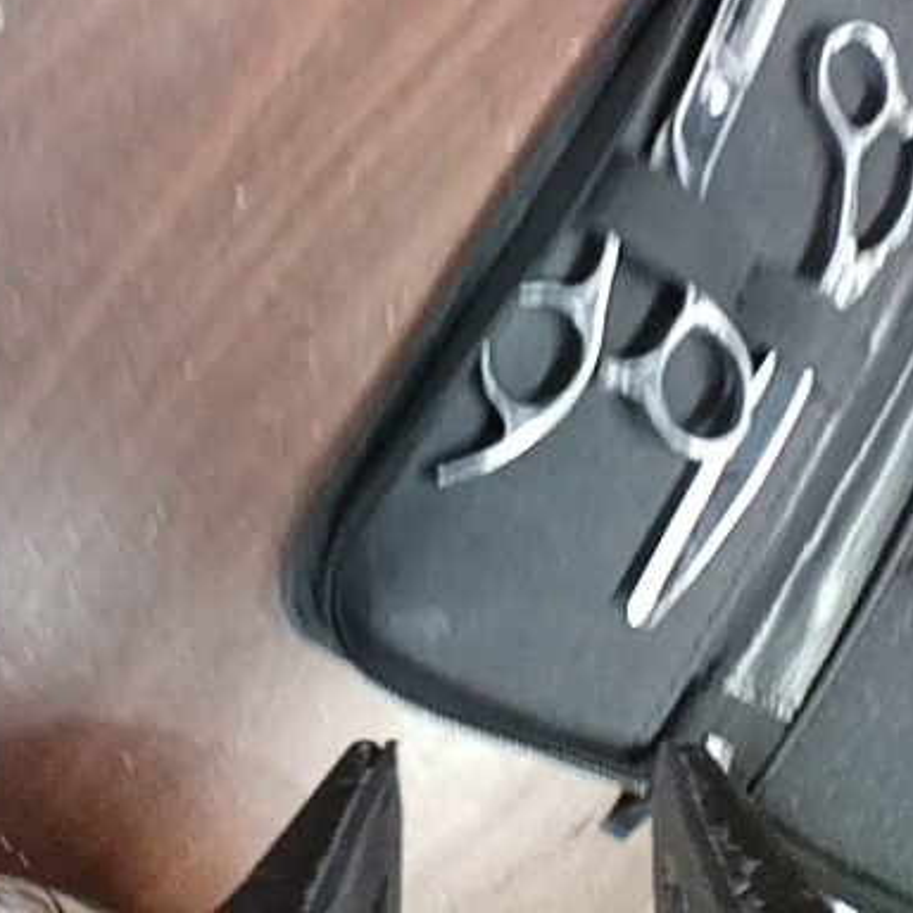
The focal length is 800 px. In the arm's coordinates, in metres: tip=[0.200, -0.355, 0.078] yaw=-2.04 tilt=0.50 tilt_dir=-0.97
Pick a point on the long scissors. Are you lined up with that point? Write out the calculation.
Long scissors: at (693, 141)
Spot straight below the gripper: (443, 623)
Offset right in the picture ≈ 0.050 m
Offset up in the picture ≈ 0.101 m
Picture right, in the arm's axes = (cos(yaw), sin(yaw)) = (cos(-2.04), sin(-2.04)) = (-0.452, -0.892)
Picture up, in the arm's axes = (-sin(yaw), cos(yaw)) = (0.892, -0.452)
Move = offset right × picture right + offset up × picture up = 0.050 × (-0.452, -0.892) + 0.101 × (0.892, -0.452) = (0.067, -0.090) m
Target = tip + move = (0.200, -0.355) + (0.067, -0.090) = (0.267, -0.445) m
Distance to move = √(0.067² + (-0.090)²) = 0.112 m
Lined up (within 0.02 m)? 0.112 ≥ 0.02, so no
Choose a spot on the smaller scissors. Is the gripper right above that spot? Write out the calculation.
Smaller scissors: at (857, 265)
Spot straight below the gripper: (443, 623)
Offset right in the picture ≈ 0.092 m
Offset up in the picture ≈ 0.077 m
Picture right, in the arm's axes = (cos(yaw), sin(yaw)) = (cos(-2.04), sin(-2.04)) = (-0.452, -0.892)
Picture up, in the arm's axes = (-sin(yaw), cos(yaw)) = (0.892, -0.452)
Move = offset right × picture right + offset up × picture up = 0.092 × (-0.452, -0.892) + 0.077 × (0.892, -0.452) = (0.027, -0.117) m
Target = tip + move = (0.200, -0.355) + (0.027, -0.117) = (0.227, -0.472) m
Distance to move = √(0.027² + (-0.117)²) = 0.120 m
Lined up (within 0.02 m)? 0.120 ≥ 0.02, so no
